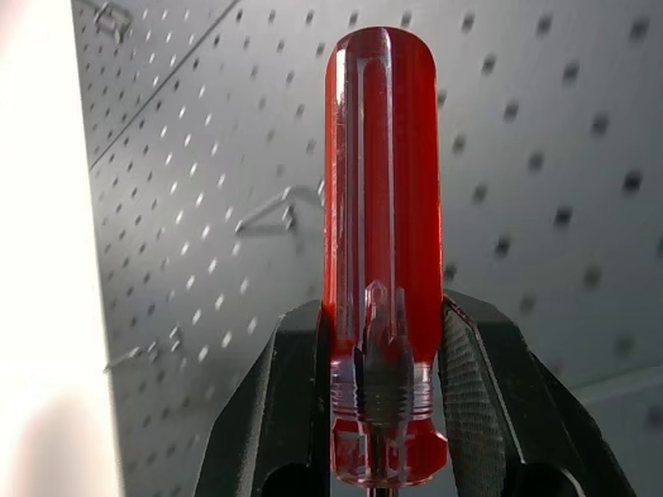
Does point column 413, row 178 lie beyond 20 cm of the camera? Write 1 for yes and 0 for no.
0
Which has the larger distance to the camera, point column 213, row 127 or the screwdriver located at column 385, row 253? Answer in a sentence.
Point column 213, row 127 is the farther one.
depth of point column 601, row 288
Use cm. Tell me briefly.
15.8 cm.
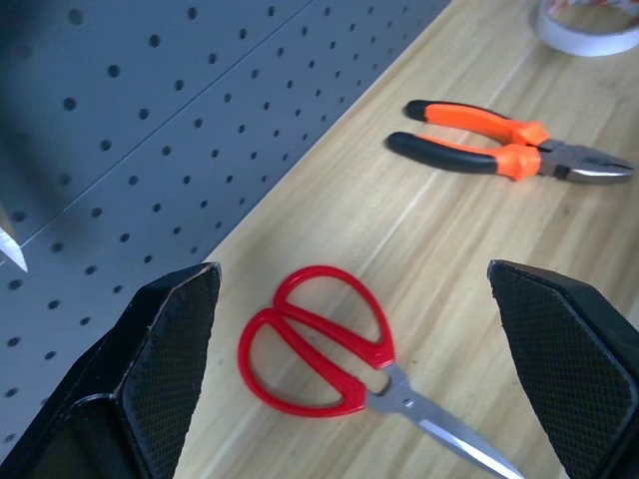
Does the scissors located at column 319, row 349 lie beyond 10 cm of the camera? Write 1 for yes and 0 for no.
1
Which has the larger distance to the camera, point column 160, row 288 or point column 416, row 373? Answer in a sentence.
Point column 416, row 373 is the farther one.
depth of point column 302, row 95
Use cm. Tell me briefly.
28.5 cm.
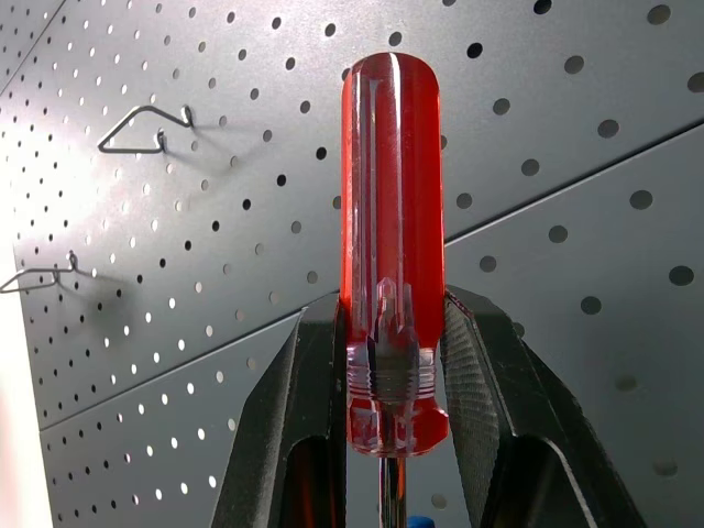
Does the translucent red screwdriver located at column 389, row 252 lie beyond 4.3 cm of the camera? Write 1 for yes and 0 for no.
1
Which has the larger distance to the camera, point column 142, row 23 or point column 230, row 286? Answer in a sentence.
Point column 142, row 23 is the farther one.
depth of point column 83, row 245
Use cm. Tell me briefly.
28.5 cm.
